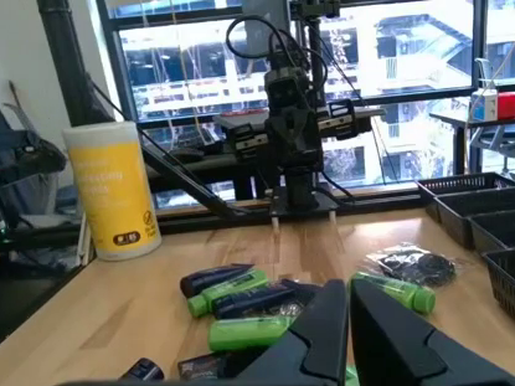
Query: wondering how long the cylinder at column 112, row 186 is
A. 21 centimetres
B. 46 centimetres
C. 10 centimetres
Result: A. 21 centimetres
